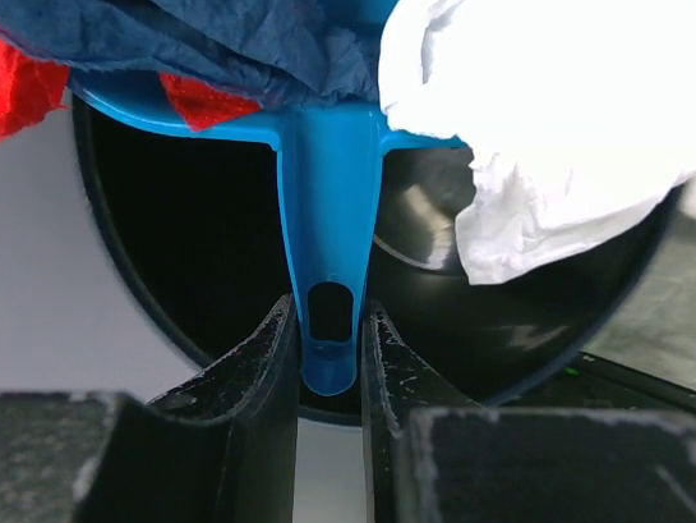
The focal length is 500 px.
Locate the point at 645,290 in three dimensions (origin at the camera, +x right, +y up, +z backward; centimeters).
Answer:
(22.0, -2.2, -36.3)

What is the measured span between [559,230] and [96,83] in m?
0.100

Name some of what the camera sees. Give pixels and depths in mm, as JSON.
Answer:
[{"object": "loaded dustpan", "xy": [333, 168], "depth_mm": 123}]

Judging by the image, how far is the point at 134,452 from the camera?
33 millimetres

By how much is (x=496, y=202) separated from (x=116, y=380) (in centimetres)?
33.2

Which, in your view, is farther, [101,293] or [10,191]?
[101,293]

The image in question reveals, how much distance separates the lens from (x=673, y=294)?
1.169 ft

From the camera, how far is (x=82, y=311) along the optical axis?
30.6 centimetres

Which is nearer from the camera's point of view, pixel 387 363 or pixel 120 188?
pixel 387 363

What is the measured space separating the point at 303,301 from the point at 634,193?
0.264ft

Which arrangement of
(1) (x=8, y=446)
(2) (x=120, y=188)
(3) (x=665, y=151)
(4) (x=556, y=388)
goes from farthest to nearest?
(4) (x=556, y=388)
(2) (x=120, y=188)
(3) (x=665, y=151)
(1) (x=8, y=446)

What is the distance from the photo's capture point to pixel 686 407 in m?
0.366

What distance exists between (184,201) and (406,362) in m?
0.182

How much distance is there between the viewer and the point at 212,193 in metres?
0.255

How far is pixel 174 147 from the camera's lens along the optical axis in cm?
24.1

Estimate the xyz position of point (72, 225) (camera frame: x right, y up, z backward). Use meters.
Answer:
(-0.153, 0.020, -0.278)

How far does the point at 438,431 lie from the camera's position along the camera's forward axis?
3.3cm

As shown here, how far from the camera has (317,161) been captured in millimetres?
123
